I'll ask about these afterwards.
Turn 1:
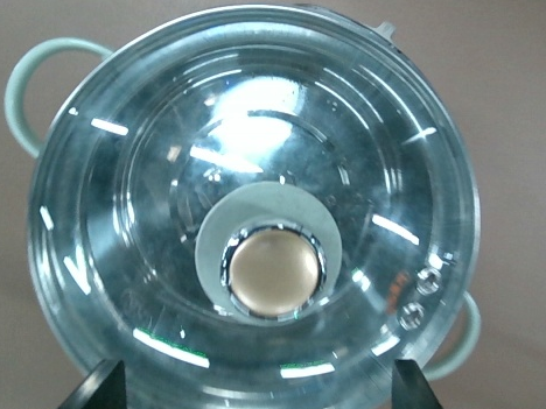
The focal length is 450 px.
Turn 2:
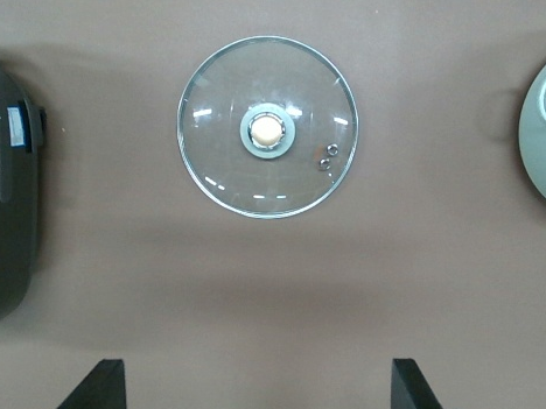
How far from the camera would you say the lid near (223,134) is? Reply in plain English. Looking through the camera, the lid near (223,134) is about 60.5cm away.
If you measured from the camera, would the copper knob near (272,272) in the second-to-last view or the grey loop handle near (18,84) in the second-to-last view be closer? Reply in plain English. The nearer to the camera, of the copper knob near (272,272) in the second-to-last view and the grey loop handle near (18,84) in the second-to-last view, is the copper knob.
